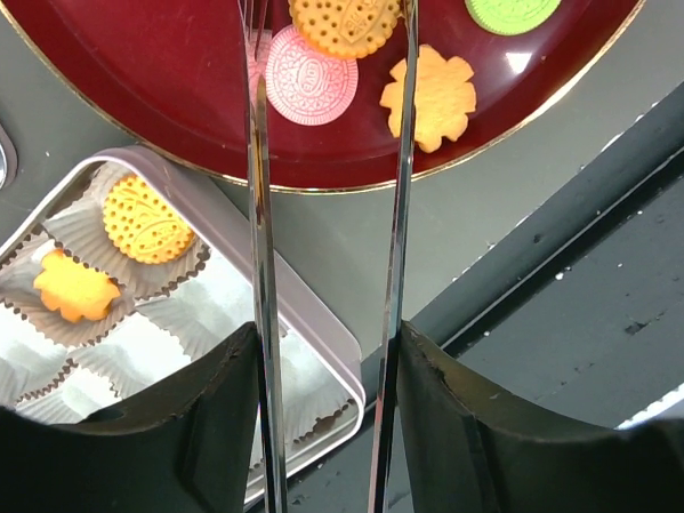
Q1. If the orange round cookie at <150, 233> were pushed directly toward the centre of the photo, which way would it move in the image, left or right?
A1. right

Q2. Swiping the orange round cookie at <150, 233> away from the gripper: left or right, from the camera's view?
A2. left

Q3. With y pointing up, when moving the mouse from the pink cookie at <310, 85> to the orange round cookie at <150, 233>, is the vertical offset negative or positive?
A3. negative

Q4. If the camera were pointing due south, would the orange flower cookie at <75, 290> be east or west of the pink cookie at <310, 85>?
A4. east

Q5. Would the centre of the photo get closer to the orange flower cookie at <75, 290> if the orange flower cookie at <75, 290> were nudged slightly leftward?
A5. no

